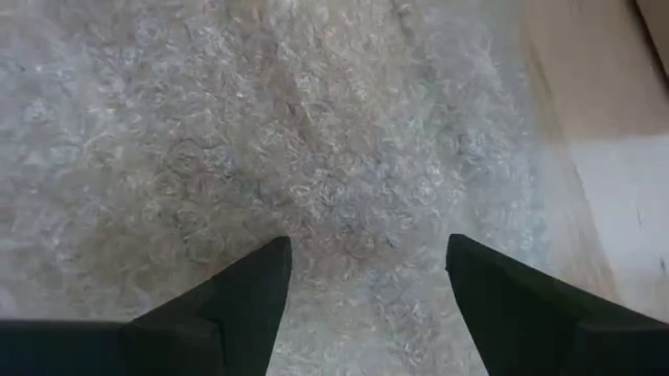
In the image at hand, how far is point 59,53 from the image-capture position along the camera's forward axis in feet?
0.28

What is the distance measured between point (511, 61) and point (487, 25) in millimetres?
20

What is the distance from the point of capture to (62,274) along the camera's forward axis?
3.36 inches

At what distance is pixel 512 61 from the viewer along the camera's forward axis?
0.15 m

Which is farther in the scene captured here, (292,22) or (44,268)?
(292,22)

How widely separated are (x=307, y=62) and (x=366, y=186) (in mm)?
47

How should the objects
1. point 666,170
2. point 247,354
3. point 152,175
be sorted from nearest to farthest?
point 247,354
point 152,175
point 666,170

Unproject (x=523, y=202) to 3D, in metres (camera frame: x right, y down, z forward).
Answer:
(0.085, 0.006, 0.152)

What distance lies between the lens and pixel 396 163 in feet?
0.41

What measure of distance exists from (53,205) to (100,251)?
0.02 m

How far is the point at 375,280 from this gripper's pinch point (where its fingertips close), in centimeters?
1.9

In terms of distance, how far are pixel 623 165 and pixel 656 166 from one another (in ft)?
0.11

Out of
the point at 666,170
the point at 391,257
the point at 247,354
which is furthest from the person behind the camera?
the point at 666,170

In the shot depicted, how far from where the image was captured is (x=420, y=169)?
0.13m

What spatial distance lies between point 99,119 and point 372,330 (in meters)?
0.11

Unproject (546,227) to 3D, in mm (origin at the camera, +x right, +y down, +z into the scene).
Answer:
(100, 18, 159)

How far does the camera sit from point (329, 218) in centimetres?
11.5

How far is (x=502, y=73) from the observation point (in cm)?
15.0

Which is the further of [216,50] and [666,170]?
[666,170]

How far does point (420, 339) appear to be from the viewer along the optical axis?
12.8 cm

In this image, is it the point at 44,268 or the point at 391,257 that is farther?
the point at 391,257

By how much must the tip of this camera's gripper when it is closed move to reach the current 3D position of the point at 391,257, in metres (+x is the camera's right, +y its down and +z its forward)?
(0.010, 0.006, 0.015)

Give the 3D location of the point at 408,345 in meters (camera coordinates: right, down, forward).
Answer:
(0.027, 0.058, 0.126)

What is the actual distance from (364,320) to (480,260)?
0.169 ft

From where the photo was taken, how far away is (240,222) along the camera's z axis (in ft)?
0.34

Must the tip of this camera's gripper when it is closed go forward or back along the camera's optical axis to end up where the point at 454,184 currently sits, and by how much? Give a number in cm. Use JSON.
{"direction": "forward", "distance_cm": 2.7}

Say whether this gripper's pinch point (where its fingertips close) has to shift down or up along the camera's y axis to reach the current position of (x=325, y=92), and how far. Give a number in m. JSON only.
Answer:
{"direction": "up", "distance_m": 0.052}
